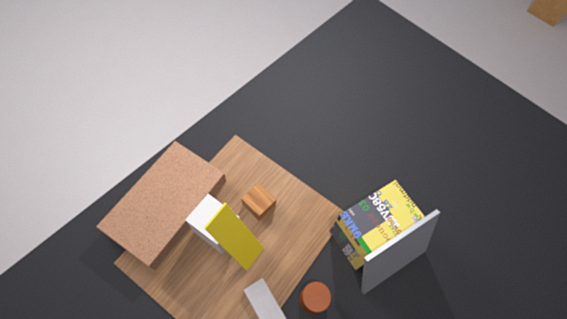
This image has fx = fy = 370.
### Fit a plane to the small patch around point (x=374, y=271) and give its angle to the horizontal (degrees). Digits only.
72

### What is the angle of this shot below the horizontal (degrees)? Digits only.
64

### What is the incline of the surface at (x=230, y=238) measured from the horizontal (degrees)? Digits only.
58

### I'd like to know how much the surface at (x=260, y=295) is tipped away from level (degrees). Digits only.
0

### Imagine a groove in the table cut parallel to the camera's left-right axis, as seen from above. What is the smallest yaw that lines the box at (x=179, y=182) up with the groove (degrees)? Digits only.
56

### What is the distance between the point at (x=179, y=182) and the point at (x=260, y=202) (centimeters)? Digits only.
15.2

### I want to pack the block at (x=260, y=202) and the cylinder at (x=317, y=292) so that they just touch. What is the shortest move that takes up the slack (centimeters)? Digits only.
14.3

